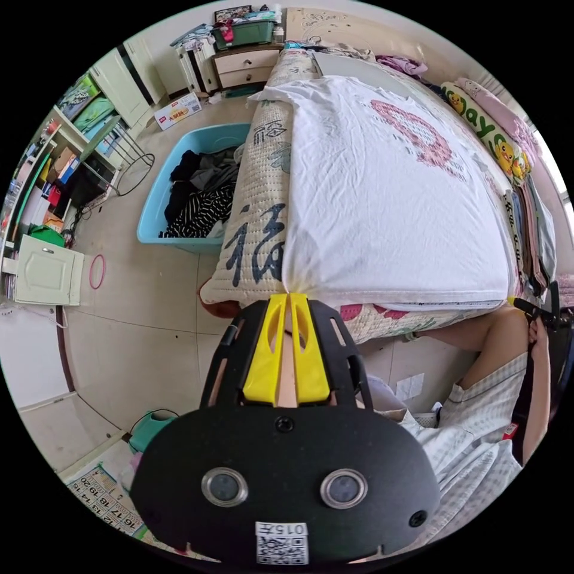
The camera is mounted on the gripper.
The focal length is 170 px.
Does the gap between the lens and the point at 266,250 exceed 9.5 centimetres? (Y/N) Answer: Y
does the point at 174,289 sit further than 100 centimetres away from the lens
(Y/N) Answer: N
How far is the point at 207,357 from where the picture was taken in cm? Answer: The depth is 67 centimetres.
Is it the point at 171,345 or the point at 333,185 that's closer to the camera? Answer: The point at 333,185 is nearer.
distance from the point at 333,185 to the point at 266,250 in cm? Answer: roughly 12 centimetres
